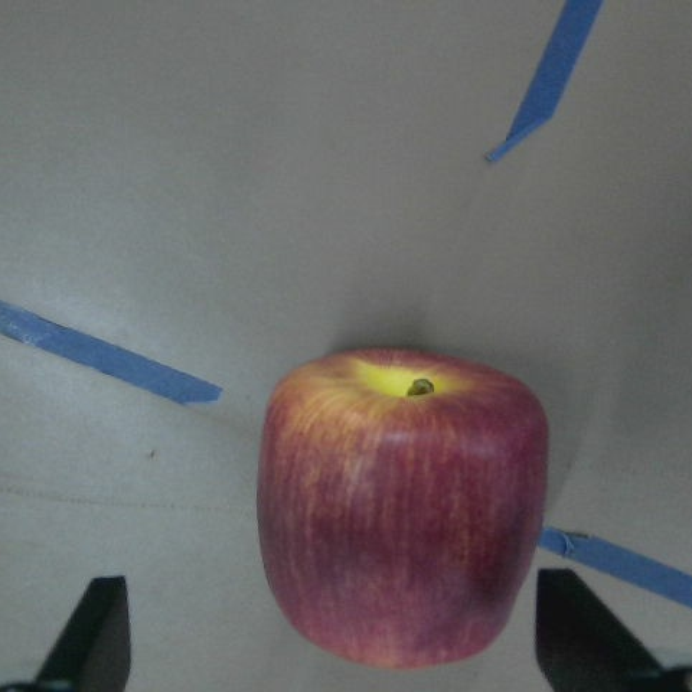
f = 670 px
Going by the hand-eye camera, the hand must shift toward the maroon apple up.
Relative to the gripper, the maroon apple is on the right.
